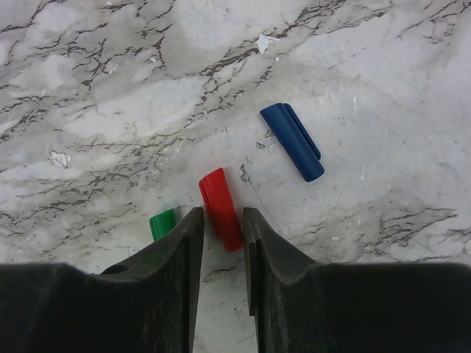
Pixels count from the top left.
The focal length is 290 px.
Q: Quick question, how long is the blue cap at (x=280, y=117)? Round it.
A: 4cm, roughly.
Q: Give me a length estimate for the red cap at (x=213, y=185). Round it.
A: It's 4cm long.
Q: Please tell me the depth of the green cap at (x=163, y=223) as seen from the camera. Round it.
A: 15cm, roughly.
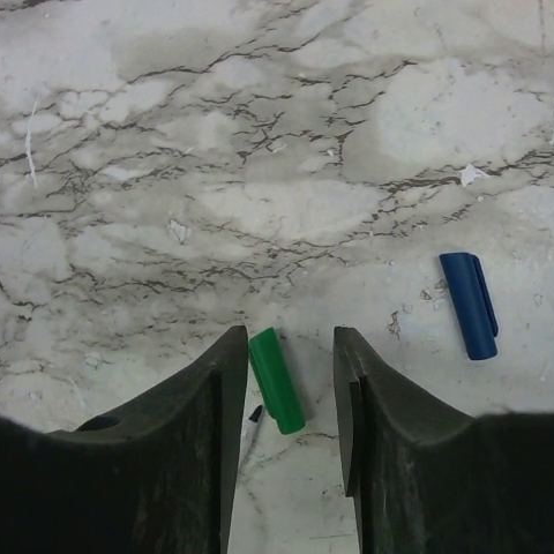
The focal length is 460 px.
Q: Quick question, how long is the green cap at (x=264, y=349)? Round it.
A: 4cm, roughly.
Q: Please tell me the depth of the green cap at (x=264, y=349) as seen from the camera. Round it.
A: 18cm, roughly.
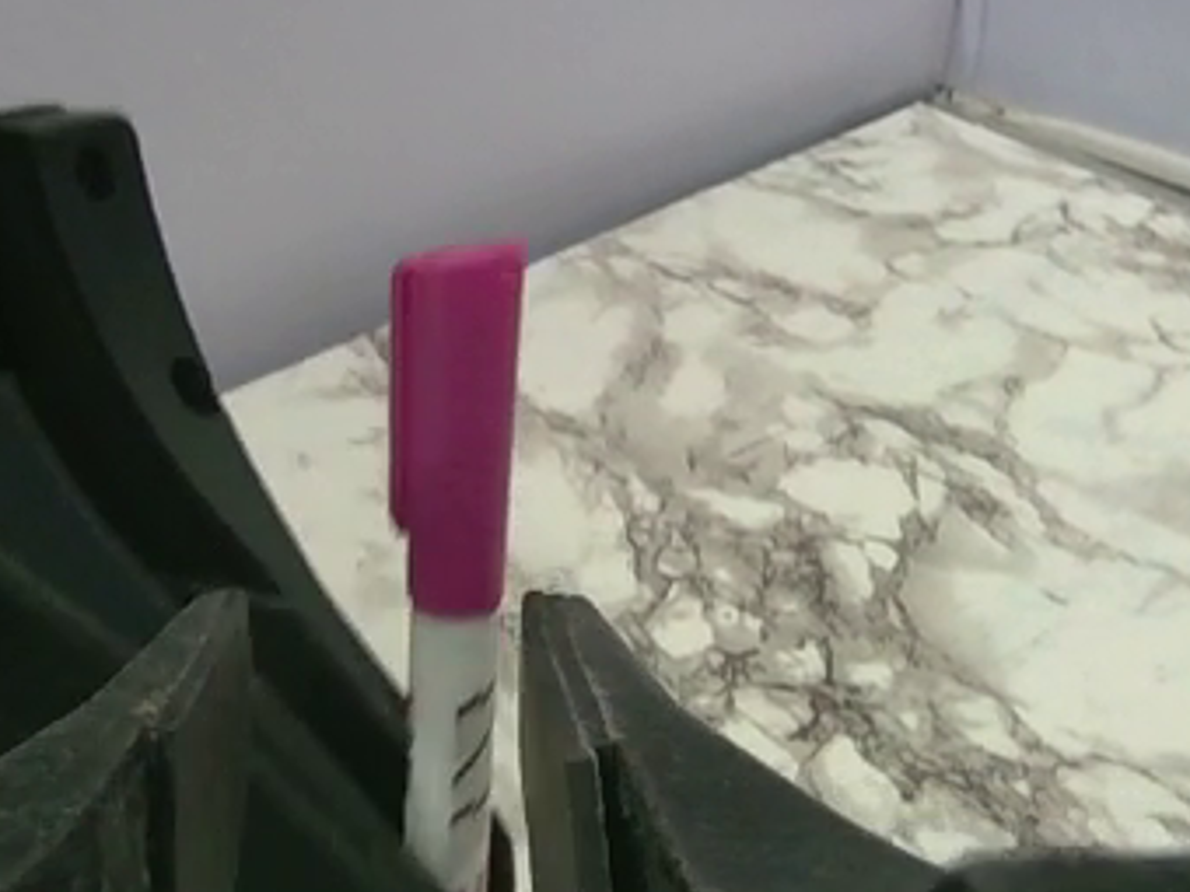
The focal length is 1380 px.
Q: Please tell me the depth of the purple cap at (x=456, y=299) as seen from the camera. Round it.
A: 14cm, roughly.
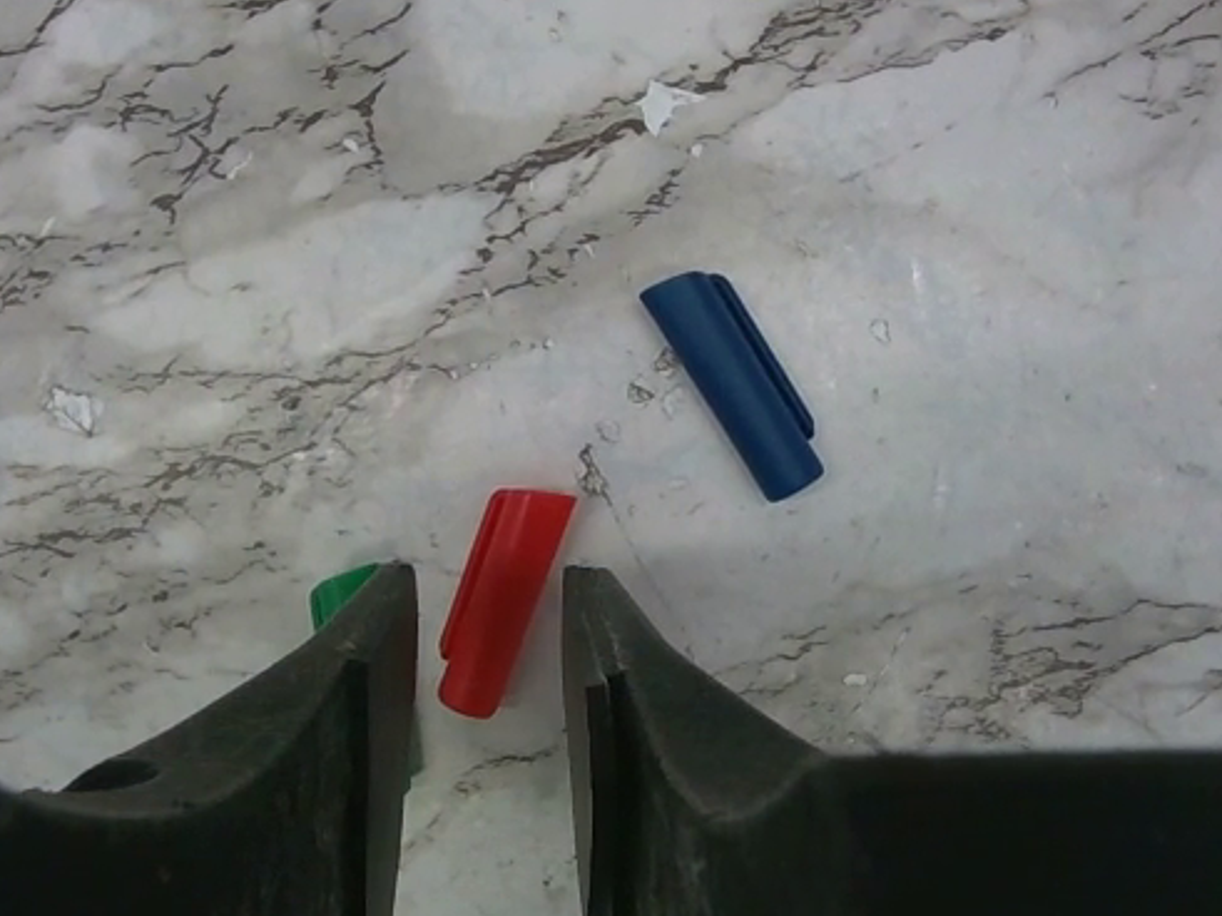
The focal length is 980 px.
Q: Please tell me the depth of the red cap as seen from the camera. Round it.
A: 17cm, roughly.
